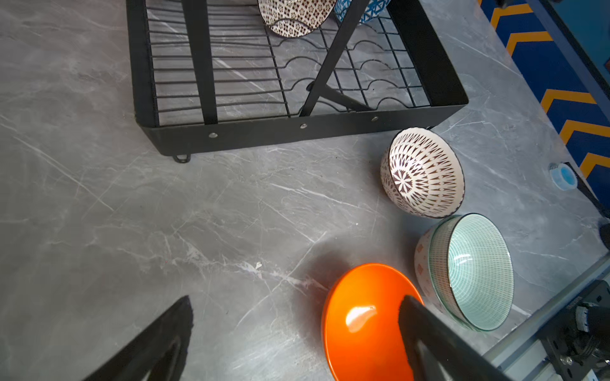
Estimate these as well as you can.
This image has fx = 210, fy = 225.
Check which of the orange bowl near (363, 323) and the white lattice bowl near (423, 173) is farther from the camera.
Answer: The white lattice bowl
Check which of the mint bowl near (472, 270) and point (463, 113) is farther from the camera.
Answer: Point (463, 113)
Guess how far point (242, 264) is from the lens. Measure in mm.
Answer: ~236 millimeters
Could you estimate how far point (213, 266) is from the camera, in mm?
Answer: ~228 millimeters
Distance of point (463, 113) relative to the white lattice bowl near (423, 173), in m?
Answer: ~0.202 meters
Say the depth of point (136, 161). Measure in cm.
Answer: ~23.7 centimeters
